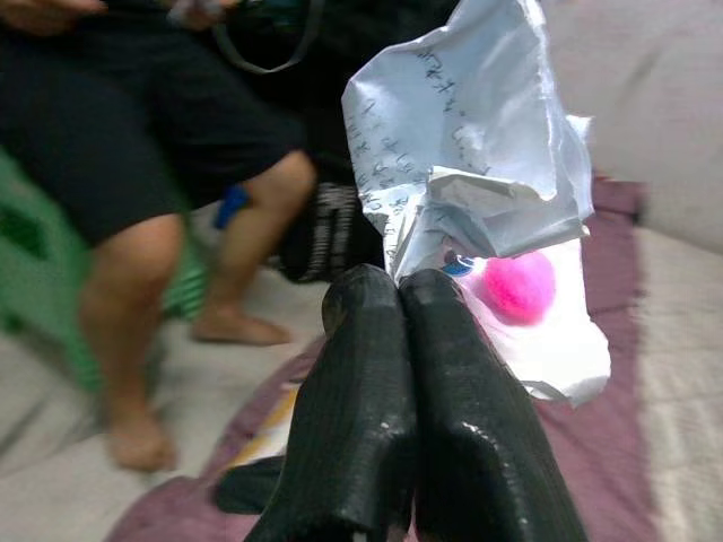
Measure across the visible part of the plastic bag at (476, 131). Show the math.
Actual span ≈ 6.0 cm
Opposite edges: (354, 164), (562, 108)
Span in the image = √((562 − 354)² + (164 − 108)²) = 215 px
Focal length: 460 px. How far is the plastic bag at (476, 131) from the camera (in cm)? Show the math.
Depth = focal length × actual span / span in the image = 460 × 6.0 / 215 = 12.8 cm
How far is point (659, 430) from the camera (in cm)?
60.1
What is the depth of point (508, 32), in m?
0.119
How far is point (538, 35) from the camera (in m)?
0.114
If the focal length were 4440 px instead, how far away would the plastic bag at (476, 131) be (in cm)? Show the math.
Depth = focal length × actual span / span in the image = 4440 × 6.0 / 215 = 123.9 cm
